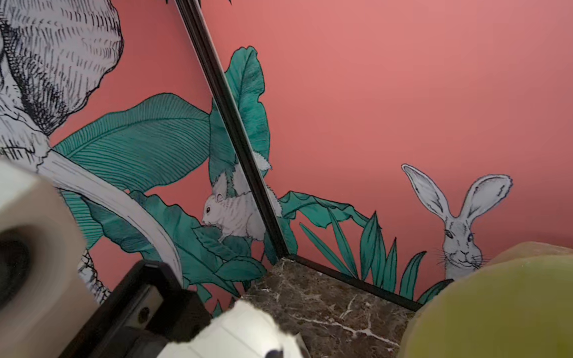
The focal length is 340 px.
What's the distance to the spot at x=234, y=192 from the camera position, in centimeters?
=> About 91.5 centimeters
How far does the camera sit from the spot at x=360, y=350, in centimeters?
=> About 64.8 centimeters
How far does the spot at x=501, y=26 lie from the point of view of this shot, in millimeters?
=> About 410 millimeters
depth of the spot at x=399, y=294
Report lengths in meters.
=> About 0.748 meters
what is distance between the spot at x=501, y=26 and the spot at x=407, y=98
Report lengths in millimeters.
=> About 153 millimeters
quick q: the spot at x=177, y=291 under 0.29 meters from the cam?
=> Yes
